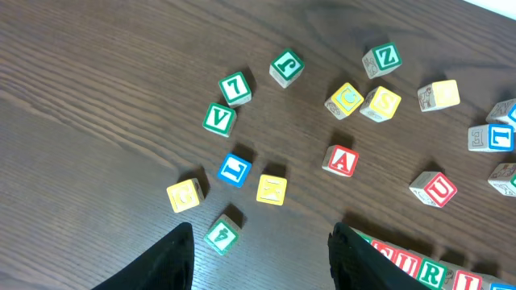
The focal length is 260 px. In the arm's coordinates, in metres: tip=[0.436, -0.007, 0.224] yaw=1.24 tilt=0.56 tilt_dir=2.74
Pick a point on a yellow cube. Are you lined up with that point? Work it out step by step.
Yellow cube: at (272, 184)
Where the gripper would land: (250, 191)
Gap right in the image: about 0.025 m
Gap up in the image: about 0.012 m
Image right, in the arm's axes = (cos(yaw), sin(yaw)) = (cos(1.24), sin(1.24)) = (0.325, 0.946)
Image up, in the arm's axes = (-sin(yaw), cos(yaw)) = (-0.946, 0.325)
Move = gap right * image right + gap up * image up = 0.025 * (0.325, 0.946) + 0.012 * (-0.946, 0.325) = (-0.003, 0.028) m
New position = tip + move = (0.436, -0.007) + (-0.003, 0.028) = (0.433, 0.021) m
Distance to move = sqrt((-0.003)^2 + 0.028^2) = 0.028 m
Lined up (within 0.02 m)? 0.028 >= 0.02, so no
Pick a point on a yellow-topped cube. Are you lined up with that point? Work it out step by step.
Yellow-topped cube: at (347, 99)
Where the gripper would land: (250, 191)
Gap right in the image: about 0.110 m
Gap up in the image: about 0.110 m
Image right, in the arm's axes = (cos(yaw), sin(yaw)) = (cos(1.24), sin(1.24)) = (0.325, 0.946)
Image up, in the arm's axes = (-sin(yaw), cos(yaw)) = (-0.946, 0.325)
Move = gap right * image right + gap up * image up = 0.110 * (0.325, 0.946) + 0.110 * (-0.946, 0.325) = (-0.068, 0.140) m
New position = tip + move = (0.436, -0.007) + (-0.068, 0.140) = (0.368, 0.133) m
Distance to move = sqrt((-0.068)^2 + 0.140^2) = 0.156 m
Lined up (within 0.02 m)? 0.156 >= 0.02, so no
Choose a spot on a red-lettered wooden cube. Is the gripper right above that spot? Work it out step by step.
Red-lettered wooden cube: at (341, 158)
Where the gripper would land: (250, 191)
Gap right in the image: about 0.103 m
Gap up in the image: about 0.041 m
Image right, in the arm's axes = (cos(yaw), sin(yaw)) = (cos(1.24), sin(1.24)) = (0.325, 0.946)
Image up, in the arm's axes = (-sin(yaw), cos(yaw)) = (-0.946, 0.325)
Move = gap right * image right + gap up * image up = 0.103 * (0.325, 0.946) + 0.041 * (-0.946, 0.325) = (-0.005, 0.111) m
New position = tip + move = (0.436, -0.007) + (-0.005, 0.111) = (0.431, 0.104) m
Distance to move = sqrt((-0.005)^2 + 0.111^2) = 0.111 m
Lined up (within 0.02 m)? 0.111 >= 0.02, so no
